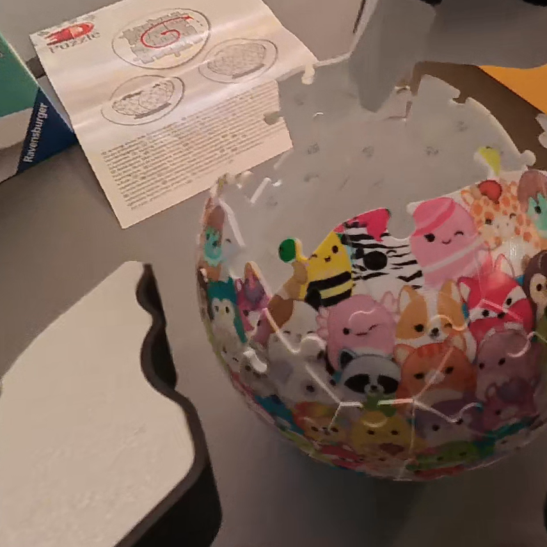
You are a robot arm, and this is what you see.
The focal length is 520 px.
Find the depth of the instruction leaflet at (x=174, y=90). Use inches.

13.6 in

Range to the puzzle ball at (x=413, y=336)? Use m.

0.104 m

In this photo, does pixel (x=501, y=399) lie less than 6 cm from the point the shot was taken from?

no

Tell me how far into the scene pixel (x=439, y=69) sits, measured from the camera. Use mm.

312 mm

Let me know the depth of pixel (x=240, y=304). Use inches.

4.9 in

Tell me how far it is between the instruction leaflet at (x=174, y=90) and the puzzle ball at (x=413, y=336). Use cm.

28.7 cm

